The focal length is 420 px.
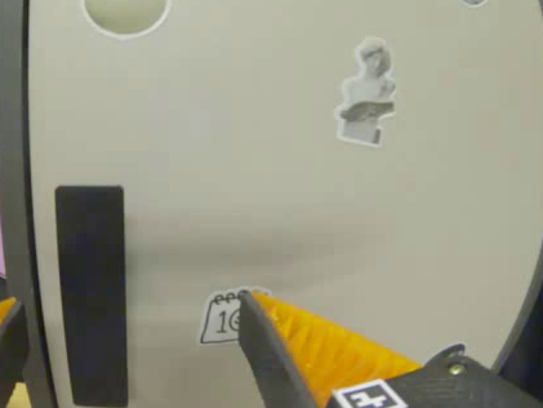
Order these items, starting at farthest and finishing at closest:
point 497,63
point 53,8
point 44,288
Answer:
point 497,63, point 44,288, point 53,8

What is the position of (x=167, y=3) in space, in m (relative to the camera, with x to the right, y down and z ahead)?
(-0.048, -0.116, 0.186)

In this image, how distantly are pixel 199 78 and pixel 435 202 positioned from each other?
0.17m

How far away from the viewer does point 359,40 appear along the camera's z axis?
0.22m

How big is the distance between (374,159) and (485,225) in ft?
0.38

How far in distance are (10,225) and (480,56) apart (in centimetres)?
30.9

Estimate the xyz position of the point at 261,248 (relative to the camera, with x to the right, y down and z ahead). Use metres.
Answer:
(-0.005, 0.028, 0.230)

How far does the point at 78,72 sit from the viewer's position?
183mm

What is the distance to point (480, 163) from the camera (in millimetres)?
261

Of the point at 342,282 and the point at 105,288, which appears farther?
the point at 342,282

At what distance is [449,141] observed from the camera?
24.9 cm

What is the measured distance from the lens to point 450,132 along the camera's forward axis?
0.25 meters

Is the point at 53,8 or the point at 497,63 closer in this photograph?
the point at 53,8

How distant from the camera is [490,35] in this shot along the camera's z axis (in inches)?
9.63

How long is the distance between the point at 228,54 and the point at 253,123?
0.137ft

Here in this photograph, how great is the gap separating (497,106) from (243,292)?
214mm

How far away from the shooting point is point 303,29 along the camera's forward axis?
208 mm

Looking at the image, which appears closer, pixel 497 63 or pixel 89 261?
pixel 89 261

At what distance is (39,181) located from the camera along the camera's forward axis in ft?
0.62

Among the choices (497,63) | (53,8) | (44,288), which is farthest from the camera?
(497,63)

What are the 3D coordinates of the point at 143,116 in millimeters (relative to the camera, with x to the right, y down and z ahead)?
(-62, -49, 197)

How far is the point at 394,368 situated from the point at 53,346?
0.20 meters

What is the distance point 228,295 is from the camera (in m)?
0.23
